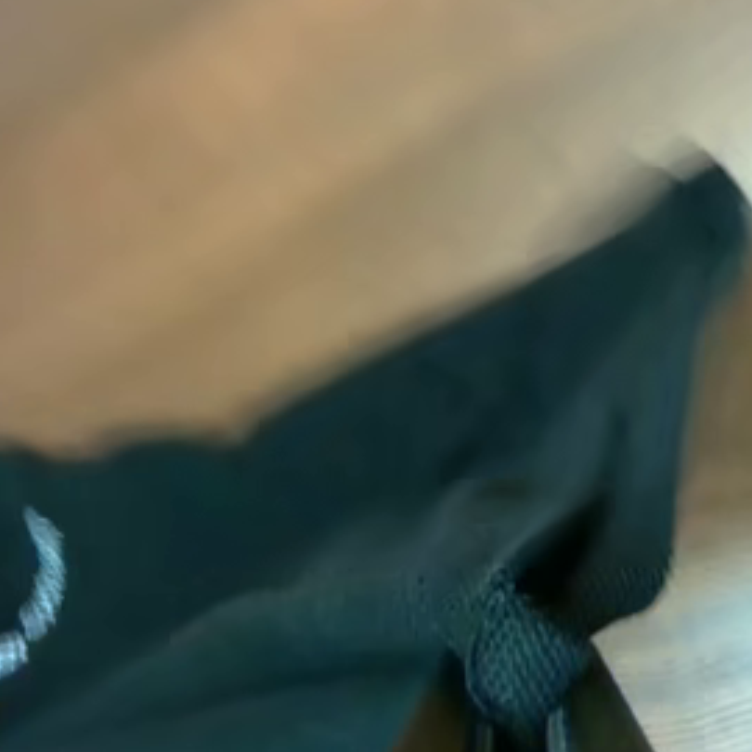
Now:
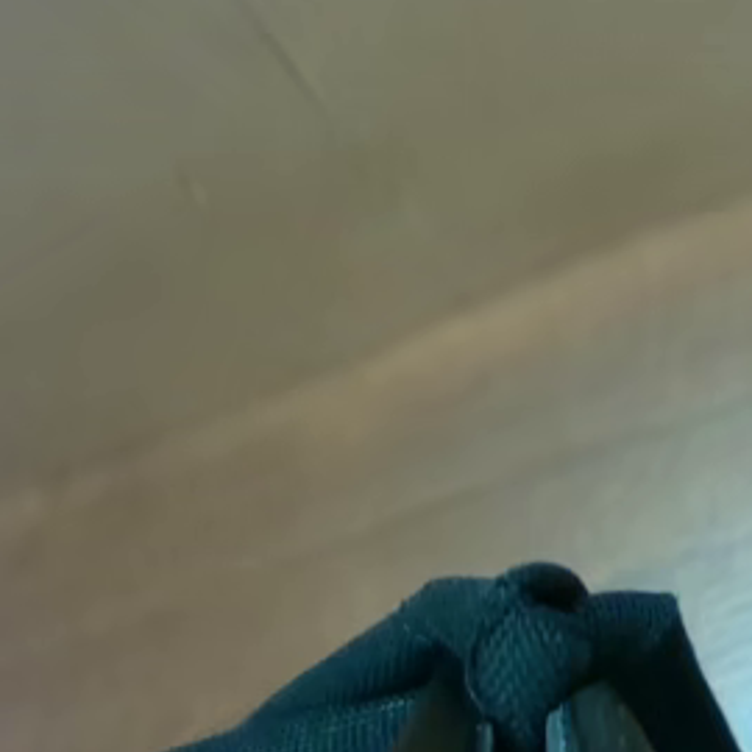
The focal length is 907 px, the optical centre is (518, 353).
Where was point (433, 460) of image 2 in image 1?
[339, 98]
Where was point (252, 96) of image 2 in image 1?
out of view
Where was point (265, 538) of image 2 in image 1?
[153, 224]
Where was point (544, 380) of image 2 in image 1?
out of view
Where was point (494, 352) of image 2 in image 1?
out of view
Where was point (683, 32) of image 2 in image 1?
out of view
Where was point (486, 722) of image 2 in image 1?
on the gripper
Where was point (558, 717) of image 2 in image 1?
on the gripper
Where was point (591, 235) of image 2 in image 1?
out of view
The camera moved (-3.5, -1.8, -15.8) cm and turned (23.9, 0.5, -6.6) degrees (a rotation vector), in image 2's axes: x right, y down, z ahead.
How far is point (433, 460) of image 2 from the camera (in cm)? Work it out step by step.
In image 1: (339, 98)
Lens distortion: small
Corrected for the turn = (339, 98) rotated by (-23.9, -0.5, 6.6) degrees = (344, 464)
Shift in x = 344 - 433 = -89 px
Pixels from centre = 344 - 518 = -174 px
Depth = (focal length * move right - pixels from centre * move ahead) / shift = (907 * (-3.5) - (-174) * (-15.8)) / (-89) = (-3174.5 - 2749.2) / (-89) = -5923.7 / (-89) = 66.6 cm
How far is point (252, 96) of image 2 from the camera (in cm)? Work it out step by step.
In image 1: out of view, so can't triangulate
Depth ~ 53.4 cm
